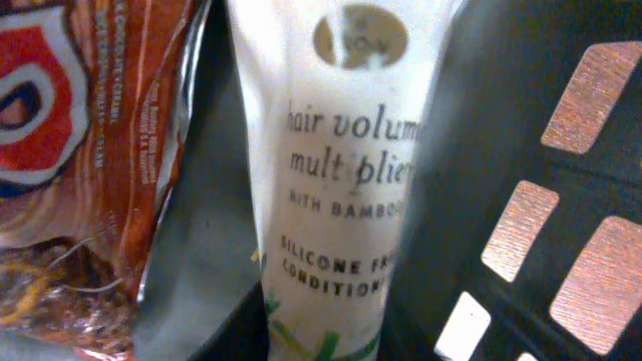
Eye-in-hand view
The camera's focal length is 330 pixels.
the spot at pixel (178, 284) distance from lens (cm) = 10.3
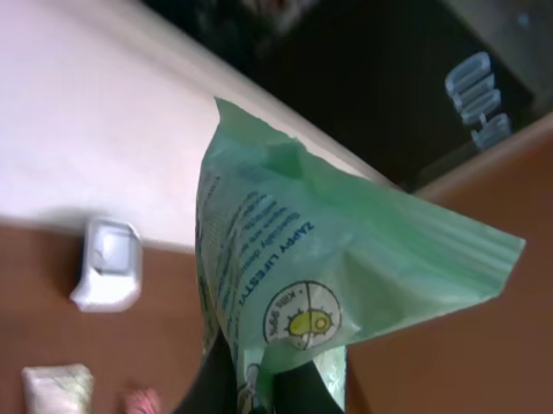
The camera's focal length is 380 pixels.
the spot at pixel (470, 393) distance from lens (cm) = 98.1
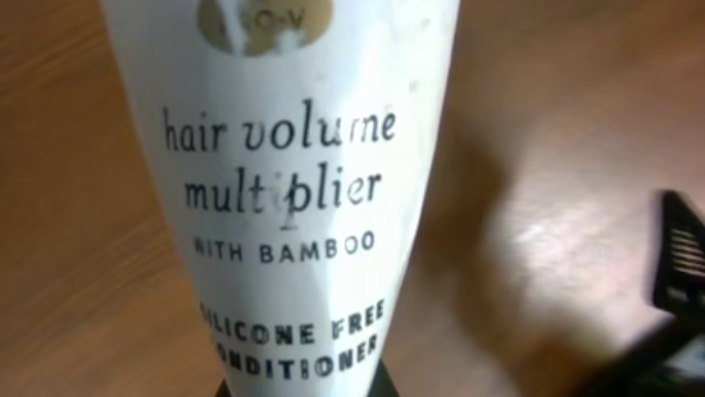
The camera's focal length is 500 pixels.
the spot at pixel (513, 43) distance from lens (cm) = 46.7
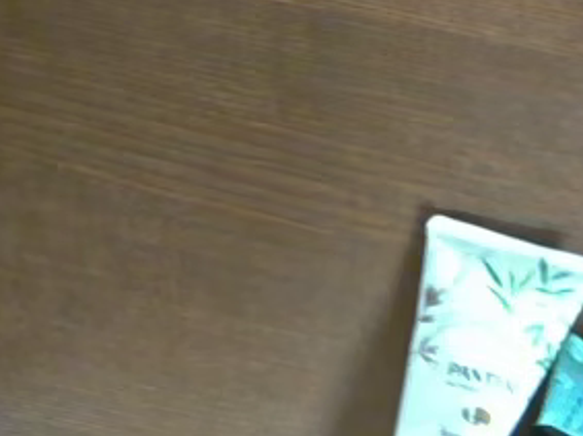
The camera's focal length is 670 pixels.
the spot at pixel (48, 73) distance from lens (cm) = 32.6
